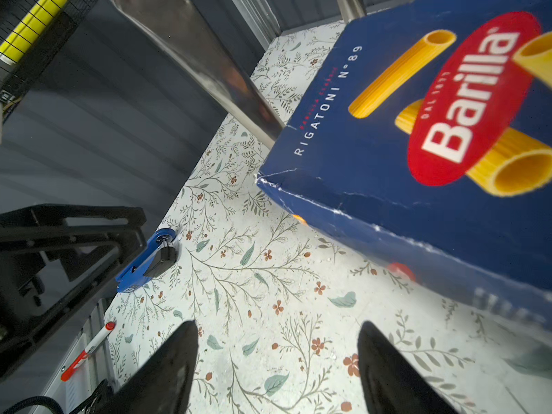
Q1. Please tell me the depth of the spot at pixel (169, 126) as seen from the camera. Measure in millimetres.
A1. 520 mm, roughly.

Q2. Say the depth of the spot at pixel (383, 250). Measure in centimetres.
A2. 10 cm, roughly.

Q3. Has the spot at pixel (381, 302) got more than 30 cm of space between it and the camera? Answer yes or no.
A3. no

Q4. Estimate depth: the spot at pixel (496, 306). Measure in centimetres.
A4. Roughly 8 cm from the viewpoint.

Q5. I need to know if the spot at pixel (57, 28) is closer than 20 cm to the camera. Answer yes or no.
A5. no

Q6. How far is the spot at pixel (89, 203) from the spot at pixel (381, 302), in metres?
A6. Just about 0.55 m.

